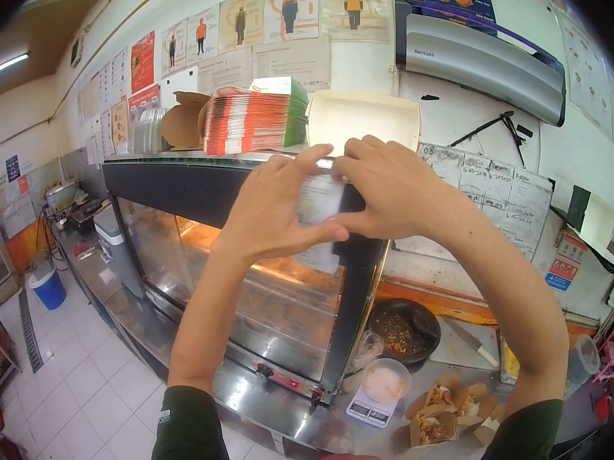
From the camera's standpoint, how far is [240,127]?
0.324m

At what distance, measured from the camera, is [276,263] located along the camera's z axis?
54.4 centimetres

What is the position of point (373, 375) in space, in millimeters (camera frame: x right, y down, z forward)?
(217, 456, 621)

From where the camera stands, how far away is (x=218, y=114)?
0.314m

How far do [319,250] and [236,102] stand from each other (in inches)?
9.85

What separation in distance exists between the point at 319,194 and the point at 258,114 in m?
0.173

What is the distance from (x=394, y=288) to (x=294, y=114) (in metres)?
0.763

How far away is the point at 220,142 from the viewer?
32.5 cm

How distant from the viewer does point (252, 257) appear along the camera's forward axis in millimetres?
234

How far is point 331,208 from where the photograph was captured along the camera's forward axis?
269 millimetres

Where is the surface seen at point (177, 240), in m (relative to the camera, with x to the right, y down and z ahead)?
(-0.308, 0.021, 0.503)

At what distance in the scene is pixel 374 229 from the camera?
0.210 meters

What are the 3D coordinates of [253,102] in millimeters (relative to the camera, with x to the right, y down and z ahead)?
(-78, -196, 317)

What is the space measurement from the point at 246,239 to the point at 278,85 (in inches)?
14.02

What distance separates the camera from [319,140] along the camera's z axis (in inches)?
16.51

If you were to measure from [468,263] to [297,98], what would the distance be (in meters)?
0.429

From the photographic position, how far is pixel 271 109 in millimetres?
359
